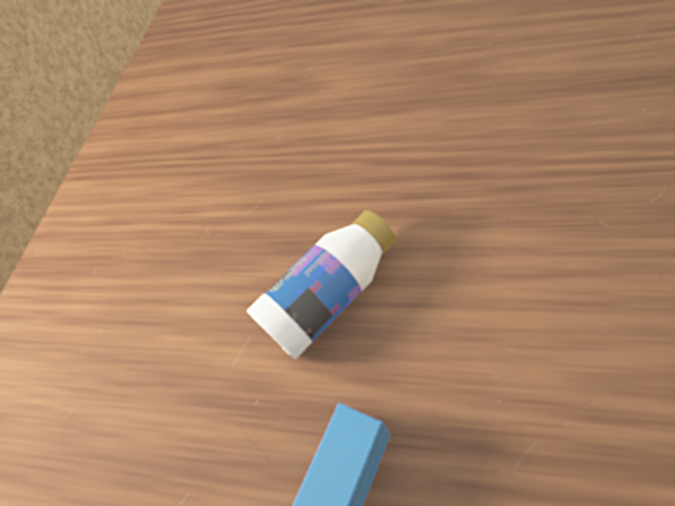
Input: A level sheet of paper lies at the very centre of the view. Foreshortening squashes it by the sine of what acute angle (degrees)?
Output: 56
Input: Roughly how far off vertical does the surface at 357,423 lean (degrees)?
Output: 90
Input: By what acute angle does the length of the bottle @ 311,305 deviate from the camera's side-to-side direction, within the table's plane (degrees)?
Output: 45
